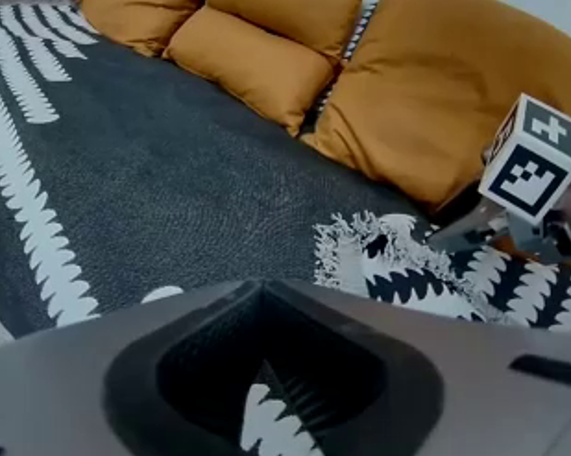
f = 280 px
Query: Is it the case that the point at 396,198 is closer to the camera than the point at 204,283?
A) Yes
B) No
Result: B)
Query: Compare the point at 250,8 with the point at 453,307: which one is closer to the camera?
A) the point at 453,307
B) the point at 250,8
Result: A)
Query: Is the point at 335,283 more than 12cm from where the picture was taken?
A) No
B) Yes
Result: B)
Query: From where this photo was taken, how far away is the point at 80,216?
A) 37.6cm
B) 23.6cm
Result: B)
